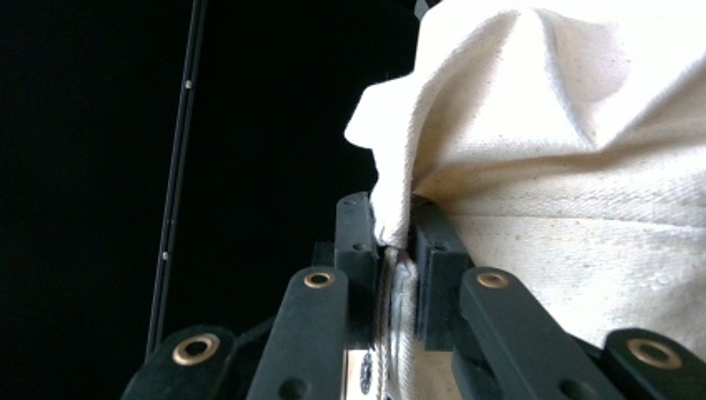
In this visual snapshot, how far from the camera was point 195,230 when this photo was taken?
3.813 feet

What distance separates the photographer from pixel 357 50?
141.6 cm

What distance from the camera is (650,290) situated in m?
0.107

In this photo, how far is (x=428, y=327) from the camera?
7.8 cm

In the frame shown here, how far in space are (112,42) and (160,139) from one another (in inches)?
11.81

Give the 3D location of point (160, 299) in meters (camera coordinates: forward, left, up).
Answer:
(1.112, 0.592, -0.307)

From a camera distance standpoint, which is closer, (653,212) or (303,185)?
(653,212)

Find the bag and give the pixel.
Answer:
[583,150]

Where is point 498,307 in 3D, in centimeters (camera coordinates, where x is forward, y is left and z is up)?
(6.3, -2.6, -1.9)

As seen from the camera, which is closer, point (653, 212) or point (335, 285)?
point (335, 285)

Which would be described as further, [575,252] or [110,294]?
[110,294]

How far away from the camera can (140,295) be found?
1102 mm

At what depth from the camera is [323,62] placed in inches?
53.26

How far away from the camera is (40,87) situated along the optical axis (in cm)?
98.2

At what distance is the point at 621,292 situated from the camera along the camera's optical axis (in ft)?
0.363

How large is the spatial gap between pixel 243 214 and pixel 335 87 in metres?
0.583

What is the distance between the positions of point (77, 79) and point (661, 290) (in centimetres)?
131.0

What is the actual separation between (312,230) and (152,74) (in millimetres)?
721
